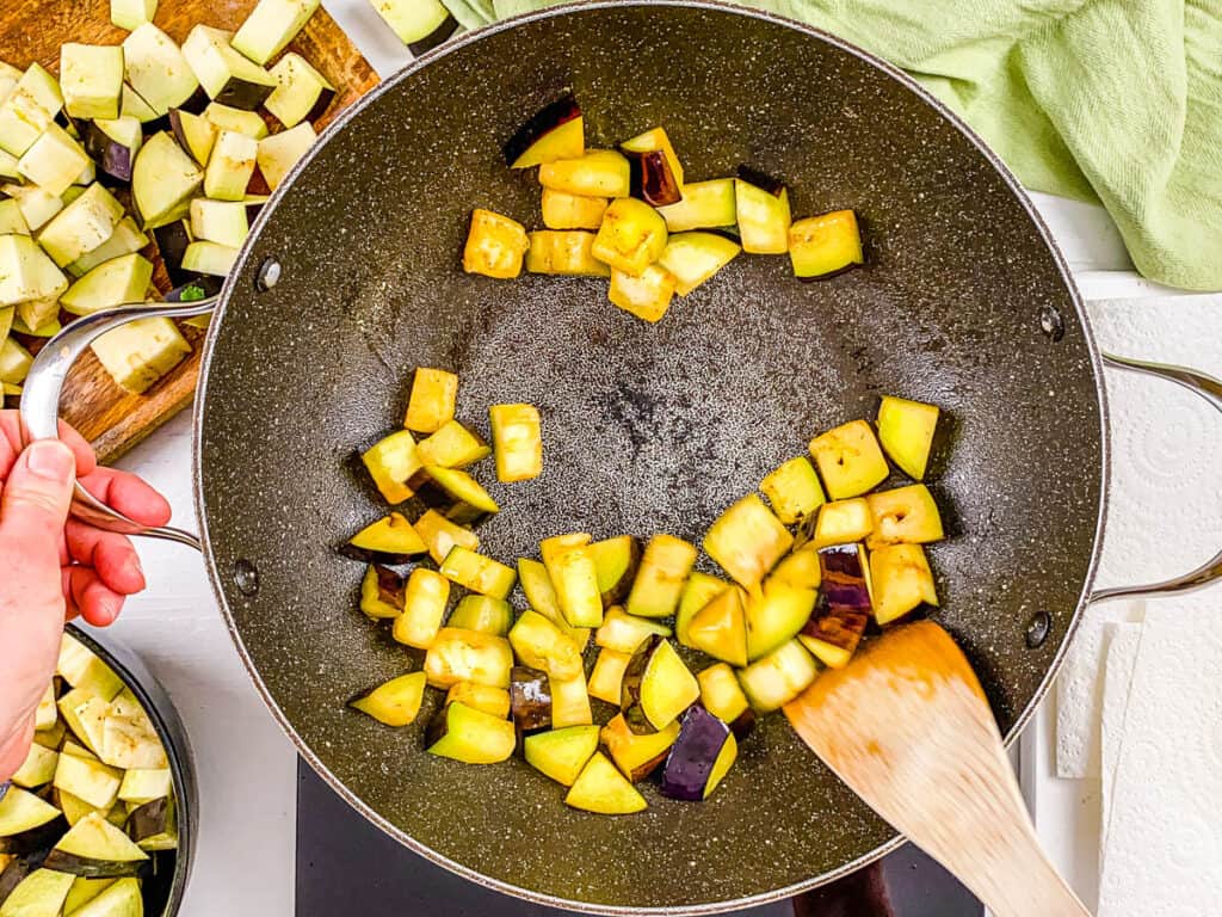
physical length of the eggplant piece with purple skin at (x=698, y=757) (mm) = 36
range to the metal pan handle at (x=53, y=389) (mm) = 605
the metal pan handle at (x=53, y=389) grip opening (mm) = 78
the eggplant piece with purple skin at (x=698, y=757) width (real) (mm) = 25
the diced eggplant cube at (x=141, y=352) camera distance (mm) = 683
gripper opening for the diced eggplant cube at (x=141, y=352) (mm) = 27
